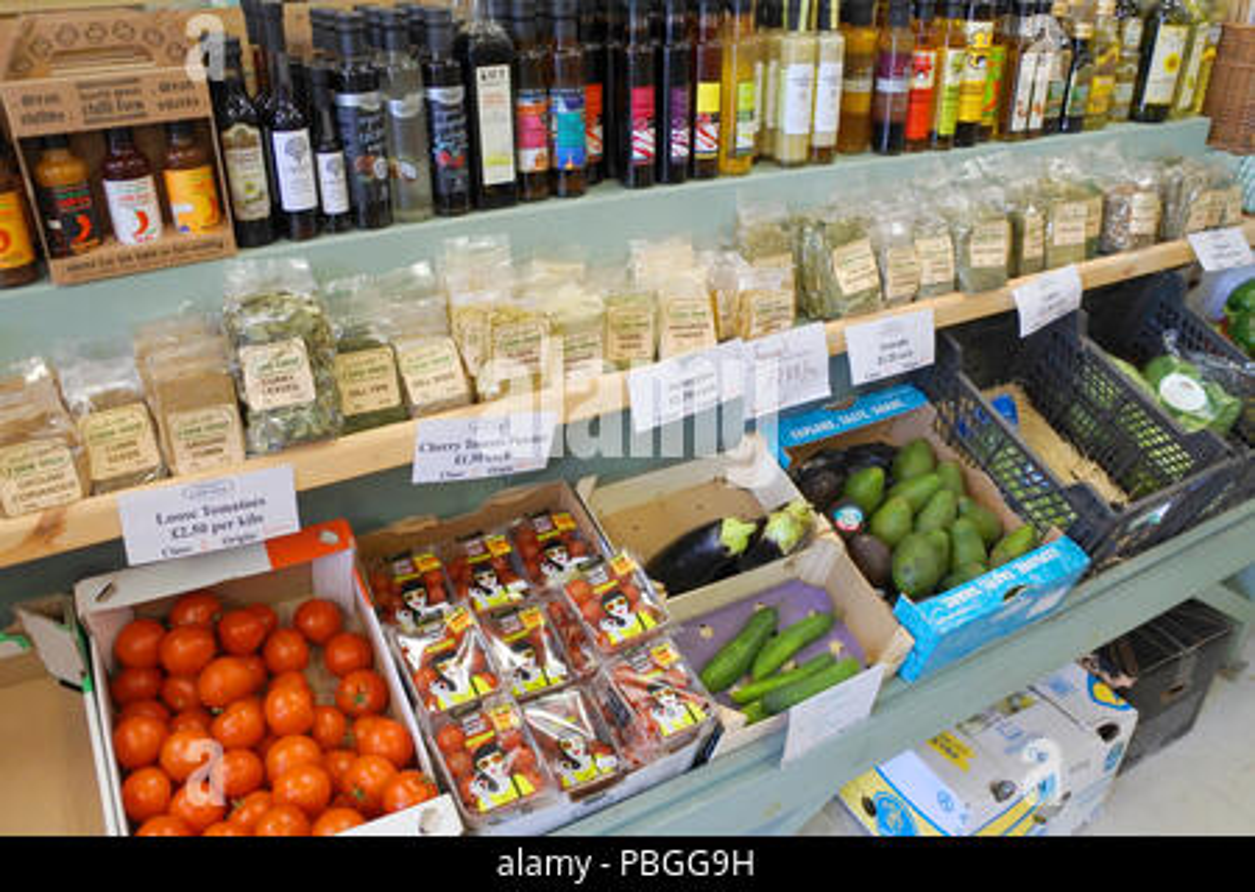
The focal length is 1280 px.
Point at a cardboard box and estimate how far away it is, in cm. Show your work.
Location: (246, 586)
Edge pixels: (82, 581), (461, 823)
Size in the image = √((461 − 82)² + (823 − 581)²) = 450 px
Physical size ≈ 47.2 cm
Distance from the camera = focal length × physical size / size in the image = 1280 × 47.2 / 450 = 134.3 cm
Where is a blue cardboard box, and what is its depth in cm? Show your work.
Location: (974, 597)
Edge pixels: (840, 408), (1019, 628)
Size in the image = √((1019 − 840)² + (628 − 408)²) = 284 px
Physical size ≈ 33.0 cm
Distance from the camera = focal length × physical size / size in the image = 1280 × 33.0 / 284 = 148.7 cm
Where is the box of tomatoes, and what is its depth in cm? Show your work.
Location: (255, 698)
Edge pixels: (76, 600), (461, 823)
Size in the image = √((461 − 76)² + (823 − 600)²) = 445 px
Physical size ≈ 45.7 cm
Distance from the camera = focal length × physical size / size in the image = 1280 × 45.7 / 445 = 131.5 cm
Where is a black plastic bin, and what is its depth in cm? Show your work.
Location: (1086, 425)
Edge pixels: (938, 347), (1203, 514)
Size in the image = √((1203 − 938)² + (514 − 347)²) = 313 px
Physical size ≈ 41.4 cm
Distance from the camera = focal length × physical size / size in the image = 1280 × 41.4 / 313 = 169.3 cm
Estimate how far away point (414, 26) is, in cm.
123.2
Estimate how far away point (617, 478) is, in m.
1.687
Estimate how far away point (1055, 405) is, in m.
1.798
